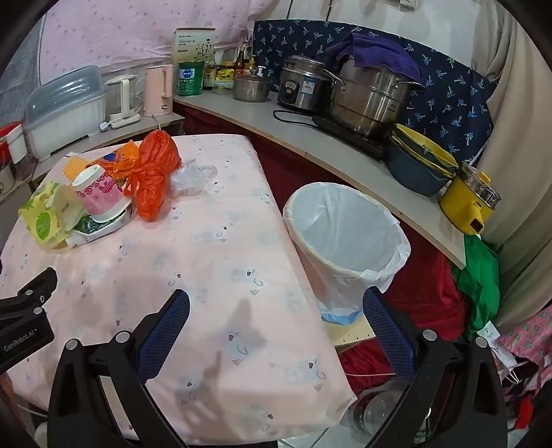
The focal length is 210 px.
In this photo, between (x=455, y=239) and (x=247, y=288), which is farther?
(x=455, y=239)

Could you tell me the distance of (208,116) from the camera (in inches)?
28.87

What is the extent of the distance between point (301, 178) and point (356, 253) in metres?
0.319

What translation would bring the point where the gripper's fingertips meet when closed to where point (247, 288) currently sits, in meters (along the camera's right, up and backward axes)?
(-0.039, -0.035, -0.131)

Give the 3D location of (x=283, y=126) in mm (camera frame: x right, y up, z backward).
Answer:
(20, 340, -637)

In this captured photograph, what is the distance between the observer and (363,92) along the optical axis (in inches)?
20.37

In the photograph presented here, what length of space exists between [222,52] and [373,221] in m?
1.354

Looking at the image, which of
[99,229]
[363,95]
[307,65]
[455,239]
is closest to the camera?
[99,229]

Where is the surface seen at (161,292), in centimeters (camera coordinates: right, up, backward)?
(-14.6, -7.6, -23.2)

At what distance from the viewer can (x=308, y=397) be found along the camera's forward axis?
178 mm

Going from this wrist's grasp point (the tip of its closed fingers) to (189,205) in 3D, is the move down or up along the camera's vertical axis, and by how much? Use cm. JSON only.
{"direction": "up", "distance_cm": 8.1}

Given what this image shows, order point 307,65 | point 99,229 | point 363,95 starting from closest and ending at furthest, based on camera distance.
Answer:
point 99,229 → point 363,95 → point 307,65

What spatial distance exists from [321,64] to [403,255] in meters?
0.798

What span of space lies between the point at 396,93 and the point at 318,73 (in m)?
0.369

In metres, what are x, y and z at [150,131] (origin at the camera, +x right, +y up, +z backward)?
(-0.502, 0.394, -0.668)

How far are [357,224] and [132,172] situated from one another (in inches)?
18.94

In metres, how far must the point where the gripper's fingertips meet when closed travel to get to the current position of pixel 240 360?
0.128

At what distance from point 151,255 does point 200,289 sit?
9.3 centimetres

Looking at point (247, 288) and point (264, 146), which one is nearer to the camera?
point (247, 288)

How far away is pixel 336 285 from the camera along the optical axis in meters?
0.311

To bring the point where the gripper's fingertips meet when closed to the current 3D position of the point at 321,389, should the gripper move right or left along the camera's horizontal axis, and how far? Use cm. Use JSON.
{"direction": "right", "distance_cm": 4.8}

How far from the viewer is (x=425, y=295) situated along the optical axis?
0.530 meters

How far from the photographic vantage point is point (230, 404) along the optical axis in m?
0.160

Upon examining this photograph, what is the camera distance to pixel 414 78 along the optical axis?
1.307ft

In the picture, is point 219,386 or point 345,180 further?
point 345,180

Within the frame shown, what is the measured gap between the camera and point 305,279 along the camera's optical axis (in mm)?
293

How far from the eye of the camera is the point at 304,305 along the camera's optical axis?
0.847 ft
